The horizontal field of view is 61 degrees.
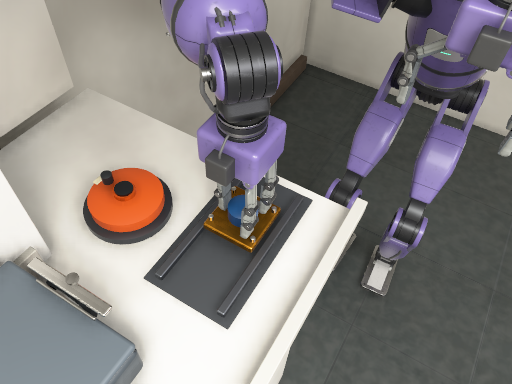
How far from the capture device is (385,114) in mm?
1265

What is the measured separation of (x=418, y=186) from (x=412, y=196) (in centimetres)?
3.4

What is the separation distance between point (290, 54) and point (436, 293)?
1438 mm

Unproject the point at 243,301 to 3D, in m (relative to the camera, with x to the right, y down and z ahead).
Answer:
(-0.018, 0.158, 0.628)

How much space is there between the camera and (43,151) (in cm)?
80.5

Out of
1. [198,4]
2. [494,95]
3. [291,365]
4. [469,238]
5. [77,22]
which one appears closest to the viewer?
[198,4]

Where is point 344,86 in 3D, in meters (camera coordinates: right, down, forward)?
(0.500, -0.596, 2.457)

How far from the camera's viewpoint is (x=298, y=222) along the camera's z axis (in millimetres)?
723

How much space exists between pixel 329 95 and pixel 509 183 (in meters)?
0.99

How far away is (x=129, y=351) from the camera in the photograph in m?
0.51

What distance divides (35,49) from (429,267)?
60.92 inches

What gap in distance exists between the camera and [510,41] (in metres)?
0.43

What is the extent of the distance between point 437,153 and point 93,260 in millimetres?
957

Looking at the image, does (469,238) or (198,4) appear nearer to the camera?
(198,4)

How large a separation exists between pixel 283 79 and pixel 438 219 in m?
1.07

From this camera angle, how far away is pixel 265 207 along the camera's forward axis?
66.7 centimetres

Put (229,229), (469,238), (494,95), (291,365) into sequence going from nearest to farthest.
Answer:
(229,229), (291,365), (469,238), (494,95)

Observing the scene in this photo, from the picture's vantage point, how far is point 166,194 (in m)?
0.73

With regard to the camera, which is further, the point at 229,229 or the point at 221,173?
the point at 229,229

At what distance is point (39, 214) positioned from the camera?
2.346ft

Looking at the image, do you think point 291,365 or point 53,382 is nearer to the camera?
point 53,382

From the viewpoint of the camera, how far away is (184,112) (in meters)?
1.67

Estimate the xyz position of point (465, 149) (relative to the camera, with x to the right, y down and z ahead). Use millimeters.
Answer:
(1045, -212, 2171)
